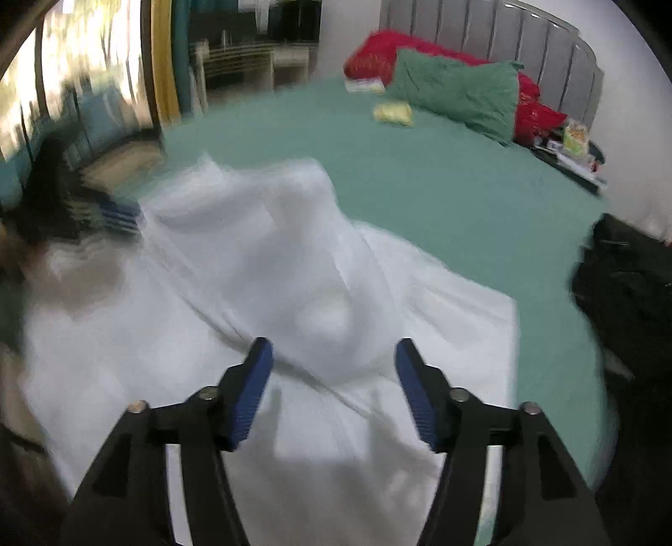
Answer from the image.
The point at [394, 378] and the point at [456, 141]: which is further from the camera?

The point at [456, 141]

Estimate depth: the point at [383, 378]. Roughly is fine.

0.18 m

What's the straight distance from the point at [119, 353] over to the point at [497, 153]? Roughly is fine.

0.94 m

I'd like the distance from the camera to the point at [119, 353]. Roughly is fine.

0.16 m

